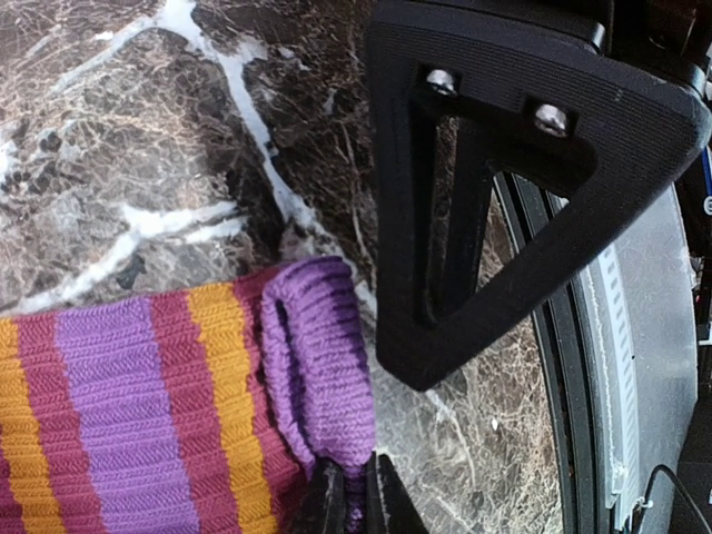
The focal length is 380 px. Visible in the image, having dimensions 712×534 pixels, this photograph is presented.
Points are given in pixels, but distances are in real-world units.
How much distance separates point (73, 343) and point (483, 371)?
0.133 meters

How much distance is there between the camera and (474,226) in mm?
103

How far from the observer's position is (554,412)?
163 mm

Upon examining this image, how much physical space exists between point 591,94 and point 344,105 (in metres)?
0.087

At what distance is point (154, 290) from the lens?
0.082 metres

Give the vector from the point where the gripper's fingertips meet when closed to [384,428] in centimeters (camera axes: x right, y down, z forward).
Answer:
(0.9, -0.5, 1.8)

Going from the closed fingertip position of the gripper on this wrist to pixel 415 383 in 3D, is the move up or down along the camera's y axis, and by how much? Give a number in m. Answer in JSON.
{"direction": "up", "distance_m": 0.028}

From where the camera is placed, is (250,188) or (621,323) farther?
(621,323)

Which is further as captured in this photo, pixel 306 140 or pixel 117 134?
pixel 306 140

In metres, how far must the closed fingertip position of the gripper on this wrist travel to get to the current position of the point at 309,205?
0.075

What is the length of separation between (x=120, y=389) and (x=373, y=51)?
86mm

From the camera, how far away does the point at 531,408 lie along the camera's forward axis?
152 millimetres

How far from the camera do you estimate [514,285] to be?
0.065m

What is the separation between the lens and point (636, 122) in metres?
0.042

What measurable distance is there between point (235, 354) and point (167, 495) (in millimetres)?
38

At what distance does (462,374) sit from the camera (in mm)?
130

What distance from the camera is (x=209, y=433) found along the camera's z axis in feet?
0.253

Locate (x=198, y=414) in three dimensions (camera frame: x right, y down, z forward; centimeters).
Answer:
(-3.3, 3.2, 7.7)

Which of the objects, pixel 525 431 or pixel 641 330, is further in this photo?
pixel 641 330

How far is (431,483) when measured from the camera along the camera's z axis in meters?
0.117

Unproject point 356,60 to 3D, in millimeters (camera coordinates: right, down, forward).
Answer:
(4, -75, 124)

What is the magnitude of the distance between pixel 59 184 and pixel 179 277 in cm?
3.9

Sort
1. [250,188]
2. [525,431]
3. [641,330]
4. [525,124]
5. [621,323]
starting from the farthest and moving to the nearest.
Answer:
[641,330] > [621,323] > [525,431] > [250,188] > [525,124]

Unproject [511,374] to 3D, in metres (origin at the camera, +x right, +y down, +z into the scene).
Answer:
(0.069, 0.044, 0.146)

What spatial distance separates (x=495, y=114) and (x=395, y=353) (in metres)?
0.055

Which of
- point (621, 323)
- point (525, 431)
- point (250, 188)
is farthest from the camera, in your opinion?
point (621, 323)

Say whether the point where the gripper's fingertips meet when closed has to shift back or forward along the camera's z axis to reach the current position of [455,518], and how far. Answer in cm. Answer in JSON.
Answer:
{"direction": "forward", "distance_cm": 2.9}
